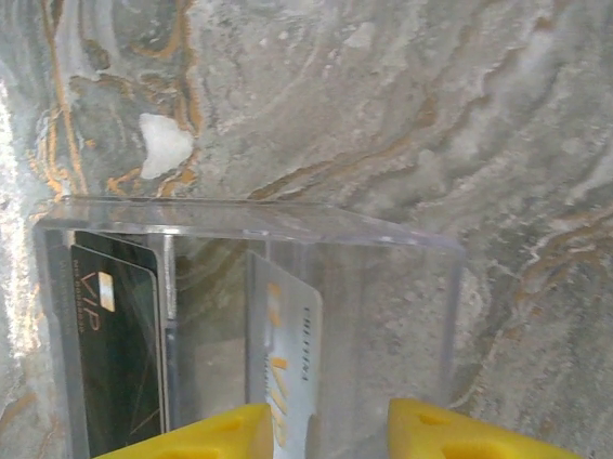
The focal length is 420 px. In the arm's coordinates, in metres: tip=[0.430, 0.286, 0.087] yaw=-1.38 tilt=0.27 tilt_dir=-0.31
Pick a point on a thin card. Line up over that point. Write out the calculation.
Thin card: pixel (114, 289)
Spot straight below the gripper: (324, 395)
Gap right in the picture: about -0.056 m
Gap up in the picture: about 0.023 m
Picture right, in the arm's axes = (cos(yaw), sin(yaw)) = (cos(-1.38), sin(-1.38)) = (0.190, -0.982)
Picture up, in the arm's axes = (-sin(yaw), cos(yaw)) = (0.982, 0.190)
Move = gap right * picture right + gap up * picture up = -0.056 * (0.190, -0.982) + 0.023 * (0.982, 0.190) = (0.012, 0.059) m
Target = tip + move = (0.430, 0.286) + (0.012, 0.059) = (0.442, 0.345) m
Length of the move = sqrt(0.012^2 + 0.059^2) = 0.060 m
Lined up before the move (within 0.02 m)? 0.060 >= 0.02, so no
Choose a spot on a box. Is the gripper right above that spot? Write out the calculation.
Box: pixel (193, 309)
Spot straight below the gripper: (324, 395)
Gap right in the picture: about -0.040 m
Gap up in the picture: about 0.007 m
Picture right, in the arm's axes = (cos(yaw), sin(yaw)) = (cos(-1.38), sin(-1.38)) = (0.190, -0.982)
Picture up, in the arm's axes = (-sin(yaw), cos(yaw)) = (0.982, 0.190)
Move = gap right * picture right + gap up * picture up = -0.040 * (0.190, -0.982) + 0.007 * (0.982, 0.190) = (-0.001, 0.041) m
Target = tip + move = (0.430, 0.286) + (-0.001, 0.041) = (0.429, 0.327) m
Length of the move = sqrt((-0.001)^2 + 0.041^2) = 0.041 m
Lined up (within 0.02 m)? 0.041 >= 0.02, so no
